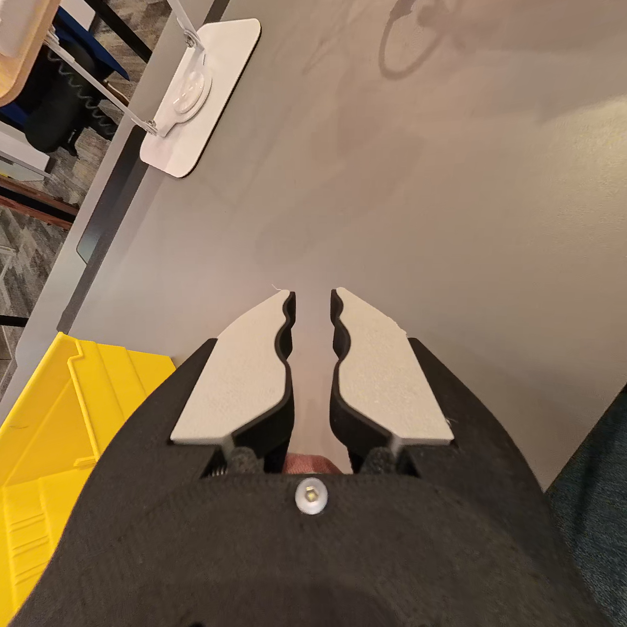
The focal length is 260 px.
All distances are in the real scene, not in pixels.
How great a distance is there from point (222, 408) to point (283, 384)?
1.7 centimetres

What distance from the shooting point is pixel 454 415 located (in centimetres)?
6.7

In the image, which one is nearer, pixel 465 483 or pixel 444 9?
pixel 465 483

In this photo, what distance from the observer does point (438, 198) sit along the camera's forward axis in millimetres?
197

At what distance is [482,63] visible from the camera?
198 mm

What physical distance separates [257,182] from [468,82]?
20.5 cm

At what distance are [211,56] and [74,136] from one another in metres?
1.612

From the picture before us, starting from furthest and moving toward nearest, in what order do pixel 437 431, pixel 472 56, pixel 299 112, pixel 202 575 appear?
pixel 299 112 > pixel 472 56 > pixel 437 431 > pixel 202 575

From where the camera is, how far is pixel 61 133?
1.257m

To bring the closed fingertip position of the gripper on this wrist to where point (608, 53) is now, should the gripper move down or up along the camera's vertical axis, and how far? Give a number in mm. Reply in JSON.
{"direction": "up", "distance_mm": 150}

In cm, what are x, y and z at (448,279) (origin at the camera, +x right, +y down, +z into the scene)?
(9.4, -2.4, 18.3)

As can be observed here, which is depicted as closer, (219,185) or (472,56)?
(472,56)

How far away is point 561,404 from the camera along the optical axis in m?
0.145

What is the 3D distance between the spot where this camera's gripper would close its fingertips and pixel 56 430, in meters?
0.324

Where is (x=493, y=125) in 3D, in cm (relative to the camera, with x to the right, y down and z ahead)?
(12.8, -13.3, 18.7)

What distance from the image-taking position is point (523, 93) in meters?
0.181

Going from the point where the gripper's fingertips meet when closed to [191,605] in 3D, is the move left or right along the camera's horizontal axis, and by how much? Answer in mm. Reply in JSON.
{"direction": "left", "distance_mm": 18}

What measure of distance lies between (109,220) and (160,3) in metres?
3.296

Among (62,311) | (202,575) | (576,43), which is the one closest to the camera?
(202,575)

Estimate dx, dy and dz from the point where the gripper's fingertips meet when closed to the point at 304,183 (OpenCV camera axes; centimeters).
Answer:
(-0.9, -11.8, 11.7)

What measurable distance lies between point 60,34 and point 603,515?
230.7 centimetres

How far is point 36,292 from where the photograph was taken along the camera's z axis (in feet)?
7.993

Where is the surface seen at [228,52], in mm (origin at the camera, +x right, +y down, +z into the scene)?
(-117, -357, 360)

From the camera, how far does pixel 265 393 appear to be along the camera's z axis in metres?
0.073

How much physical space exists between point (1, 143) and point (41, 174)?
0.329m

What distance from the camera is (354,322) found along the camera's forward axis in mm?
101

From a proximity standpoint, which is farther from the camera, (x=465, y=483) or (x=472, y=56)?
(x=472, y=56)
